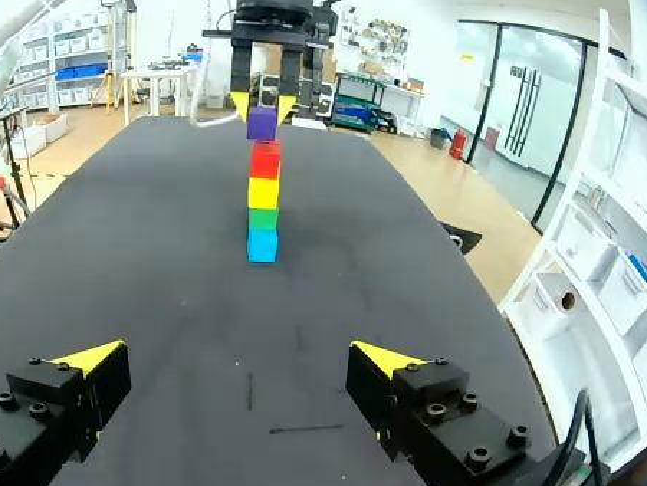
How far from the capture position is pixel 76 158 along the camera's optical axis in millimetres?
2046

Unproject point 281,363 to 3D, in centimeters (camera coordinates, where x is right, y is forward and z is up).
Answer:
(-3.2, 24.3, -10.2)

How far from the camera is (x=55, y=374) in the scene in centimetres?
5.0

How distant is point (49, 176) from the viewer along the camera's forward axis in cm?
173.1

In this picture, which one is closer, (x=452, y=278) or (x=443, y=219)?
(x=452, y=278)

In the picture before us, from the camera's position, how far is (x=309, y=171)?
0.573 m

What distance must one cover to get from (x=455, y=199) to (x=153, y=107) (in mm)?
3201

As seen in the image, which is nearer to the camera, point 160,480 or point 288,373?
point 160,480

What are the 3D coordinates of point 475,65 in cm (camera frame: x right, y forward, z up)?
(243.3, 355.4, 252.8)

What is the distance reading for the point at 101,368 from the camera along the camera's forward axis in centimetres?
6.8

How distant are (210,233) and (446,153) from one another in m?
4.464

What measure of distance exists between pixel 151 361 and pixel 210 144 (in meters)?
0.511

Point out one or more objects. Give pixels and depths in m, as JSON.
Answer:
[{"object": "purple cube", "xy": [262, 122], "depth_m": 0.296}]

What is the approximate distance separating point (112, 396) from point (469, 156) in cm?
467.4

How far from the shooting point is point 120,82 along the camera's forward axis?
129.73 inches

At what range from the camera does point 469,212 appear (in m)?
2.607

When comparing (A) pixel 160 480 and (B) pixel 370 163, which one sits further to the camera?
(B) pixel 370 163

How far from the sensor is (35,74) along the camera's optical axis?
267.8 cm
